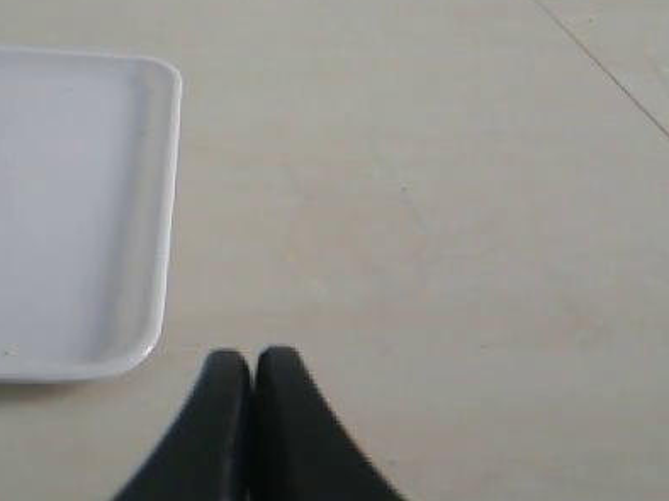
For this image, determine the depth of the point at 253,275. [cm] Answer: 39.6 centimeters.
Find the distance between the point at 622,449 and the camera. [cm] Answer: 35.3 centimeters.
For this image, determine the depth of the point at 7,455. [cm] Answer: 30.3 centimeters.
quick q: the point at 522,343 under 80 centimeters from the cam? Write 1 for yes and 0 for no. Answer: 1
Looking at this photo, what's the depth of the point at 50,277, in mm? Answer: 374 millimeters.
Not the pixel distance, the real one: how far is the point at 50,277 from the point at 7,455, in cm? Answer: 9.5 centimeters.
